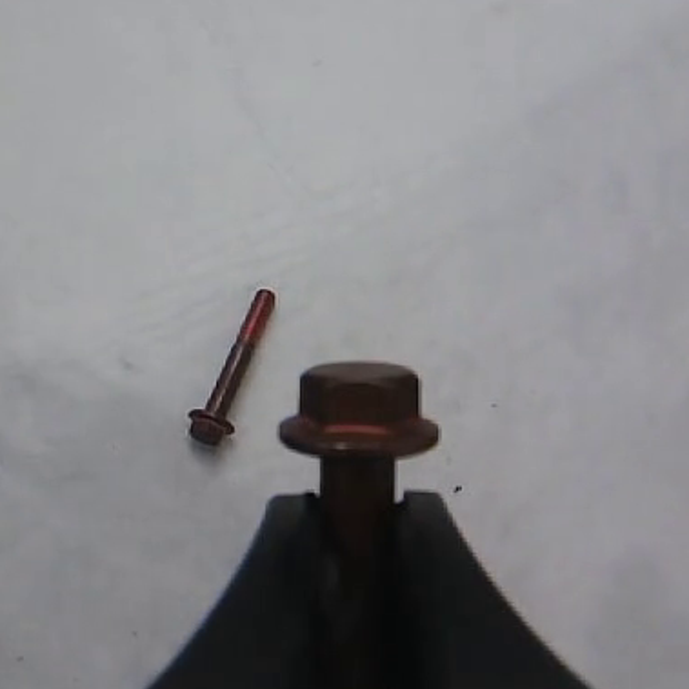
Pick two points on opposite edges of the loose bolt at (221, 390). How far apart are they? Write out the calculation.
Real size ≈ 7.1 cm
Endpoints: (204, 444), (252, 296)
Size in the image = √((252 - 204)² + (444 - 296)²) = 156 px
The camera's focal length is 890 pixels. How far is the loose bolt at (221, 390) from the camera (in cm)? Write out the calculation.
Depth = focal length · real size / size in the image = 890 · 7.1 / 156 = 40.5 cm
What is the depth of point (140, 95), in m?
0.440
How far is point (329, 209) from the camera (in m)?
0.430
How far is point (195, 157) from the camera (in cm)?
43.2
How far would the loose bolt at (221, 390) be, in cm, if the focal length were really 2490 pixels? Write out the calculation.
Depth = focal length · real size / size in the image = 2490 · 7.1 / 156 = 113.3 cm
